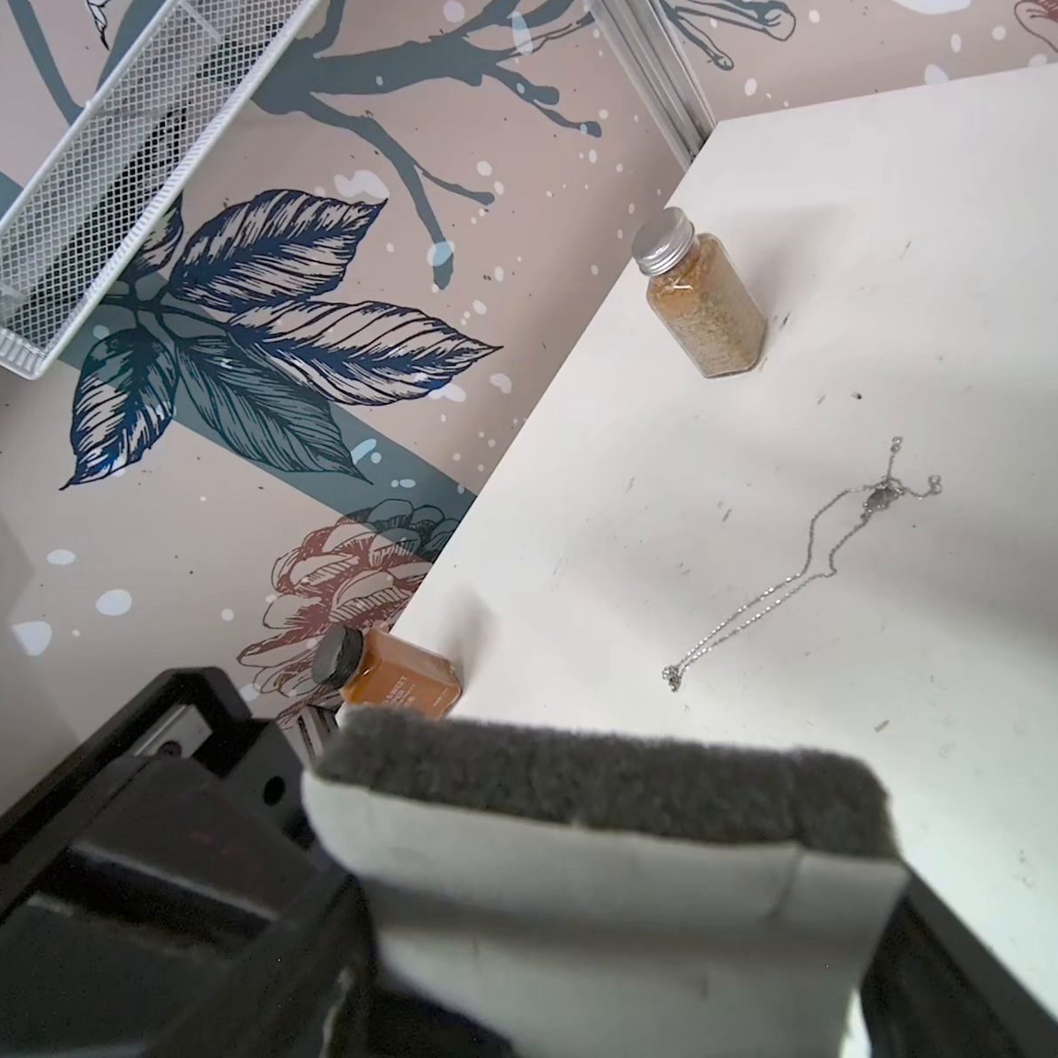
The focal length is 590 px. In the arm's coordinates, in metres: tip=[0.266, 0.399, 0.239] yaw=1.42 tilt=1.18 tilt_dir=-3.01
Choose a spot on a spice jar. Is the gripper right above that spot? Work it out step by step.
Spice jar: pixel (703, 302)
Going straight down, the gripper lands at: (622, 860)
Gap right in the image ≈ -0.033 m (measured in the arm's xy plane; from this camera angle, the point appears right of the landing spot)
Gap up in the image ≈ 0.335 m
Image right, in the arm's axes = (cos(yaw), sin(yaw)) = (cos(1.42), sin(1.42)) = (0.150, 0.989)
Image up, in the arm's axes = (-sin(yaw), cos(yaw)) = (-0.989, 0.150)
Move = gap right × image right + gap up × image up = -0.033 × (0.150, 0.989) + 0.335 × (-0.989, 0.150) = (-0.336, 0.018) m
New position = tip + move = (0.266, 0.399) + (-0.336, 0.018) = (-0.070, 0.417) m
Distance to move = √((-0.336)² + 0.018²) = 0.336 m
Lined up (within 0.02 m)? 0.336 ≥ 0.02, so no
